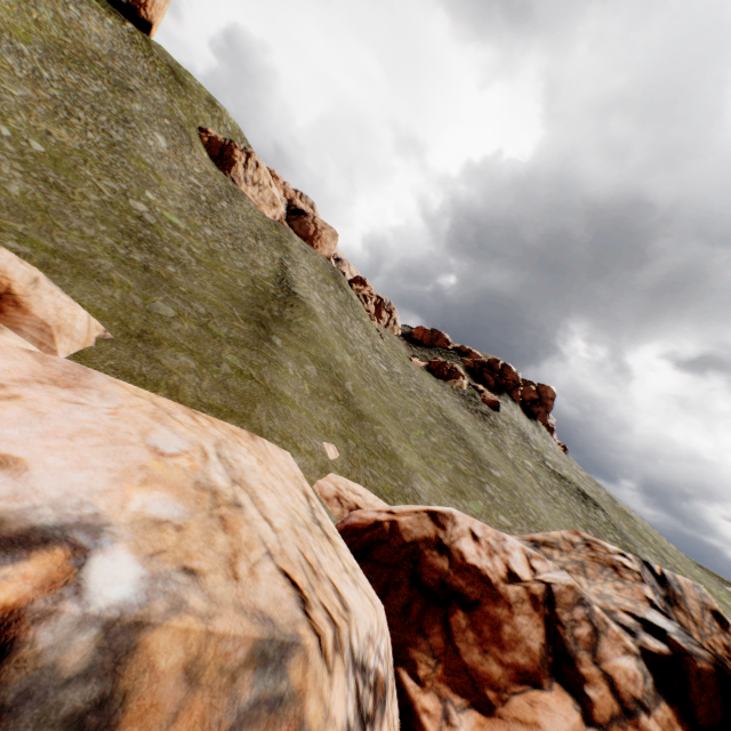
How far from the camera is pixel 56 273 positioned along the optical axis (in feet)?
48.8

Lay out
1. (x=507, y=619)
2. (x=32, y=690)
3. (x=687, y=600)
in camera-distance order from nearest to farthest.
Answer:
(x=32, y=690) → (x=507, y=619) → (x=687, y=600)

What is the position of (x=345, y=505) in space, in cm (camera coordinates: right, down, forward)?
(-78, 546, 1427)

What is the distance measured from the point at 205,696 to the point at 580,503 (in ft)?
159

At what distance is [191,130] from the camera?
163 ft

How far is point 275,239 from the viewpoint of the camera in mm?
44281

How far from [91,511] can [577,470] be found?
222ft

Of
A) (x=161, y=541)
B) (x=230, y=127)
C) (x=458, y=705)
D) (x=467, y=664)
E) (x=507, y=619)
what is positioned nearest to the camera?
(x=161, y=541)

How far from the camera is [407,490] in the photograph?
18734 mm

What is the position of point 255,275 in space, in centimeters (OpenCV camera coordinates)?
(-924, -751, 3062)

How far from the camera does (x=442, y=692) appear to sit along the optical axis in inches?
273

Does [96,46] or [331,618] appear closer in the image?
[331,618]

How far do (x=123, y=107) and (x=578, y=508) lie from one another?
61.9 meters

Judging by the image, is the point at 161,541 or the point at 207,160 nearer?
the point at 161,541

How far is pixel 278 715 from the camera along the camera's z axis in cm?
242

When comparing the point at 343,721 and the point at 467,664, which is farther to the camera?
the point at 467,664

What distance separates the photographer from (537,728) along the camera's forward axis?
21.9 ft

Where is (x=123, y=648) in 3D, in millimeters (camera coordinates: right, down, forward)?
(-1300, 1521, 1967)

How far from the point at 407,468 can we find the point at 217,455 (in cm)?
1742

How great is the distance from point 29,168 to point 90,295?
445 inches

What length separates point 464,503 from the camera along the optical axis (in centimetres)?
2250

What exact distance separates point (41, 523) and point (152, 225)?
91.6ft

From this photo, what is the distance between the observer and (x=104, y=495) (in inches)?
106
